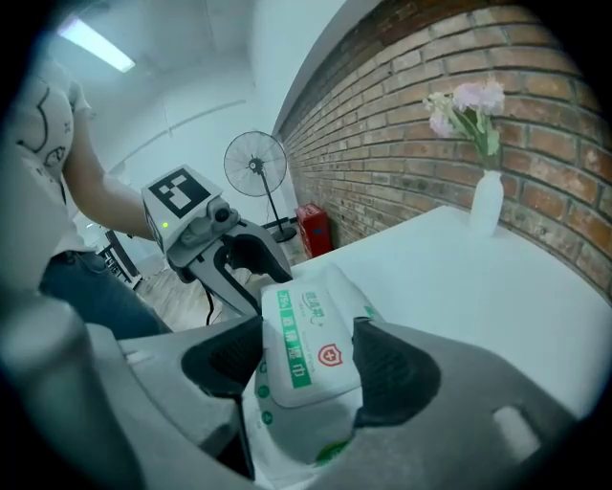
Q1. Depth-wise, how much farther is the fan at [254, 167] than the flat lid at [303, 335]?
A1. approx. 1.515 meters

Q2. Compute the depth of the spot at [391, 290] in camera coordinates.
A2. approx. 0.166 meters

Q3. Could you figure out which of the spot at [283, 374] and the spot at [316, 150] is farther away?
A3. the spot at [316, 150]

